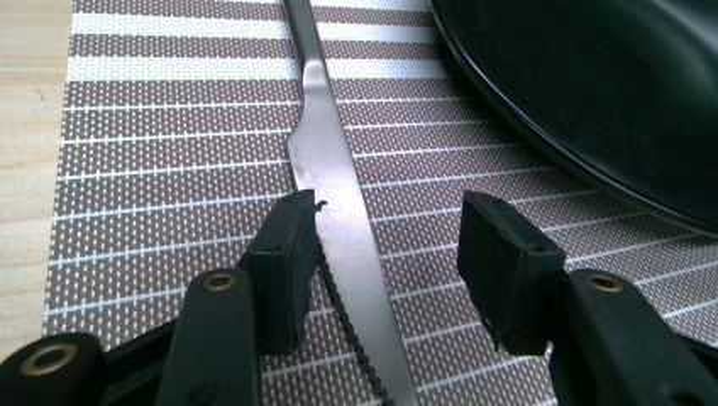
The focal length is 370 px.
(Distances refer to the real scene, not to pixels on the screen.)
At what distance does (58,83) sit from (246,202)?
7.4cm

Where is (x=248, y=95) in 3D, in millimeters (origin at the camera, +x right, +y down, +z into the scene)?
(-40, -39, 133)

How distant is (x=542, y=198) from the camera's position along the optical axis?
14.2cm

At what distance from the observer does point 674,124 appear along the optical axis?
0.566 ft

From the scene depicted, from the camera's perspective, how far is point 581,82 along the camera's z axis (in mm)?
172

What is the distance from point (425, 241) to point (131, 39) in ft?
0.422

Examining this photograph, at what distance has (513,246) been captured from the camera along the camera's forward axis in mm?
72

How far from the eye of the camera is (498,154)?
0.484 ft

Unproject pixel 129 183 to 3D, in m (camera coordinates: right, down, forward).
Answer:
(-0.068, -0.006, 0.108)

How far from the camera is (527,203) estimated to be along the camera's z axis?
0.456 ft

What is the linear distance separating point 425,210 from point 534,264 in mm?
60

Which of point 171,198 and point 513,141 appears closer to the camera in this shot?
point 171,198

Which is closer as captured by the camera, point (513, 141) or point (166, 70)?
point (166, 70)

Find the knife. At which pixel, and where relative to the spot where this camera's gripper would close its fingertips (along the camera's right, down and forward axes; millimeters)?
(334, 203), offset (-18, -7, 6)

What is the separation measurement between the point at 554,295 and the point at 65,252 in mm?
118

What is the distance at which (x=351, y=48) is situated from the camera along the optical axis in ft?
0.517

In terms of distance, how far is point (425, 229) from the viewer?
0.124 m

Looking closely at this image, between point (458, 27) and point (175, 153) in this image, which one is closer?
point (175, 153)
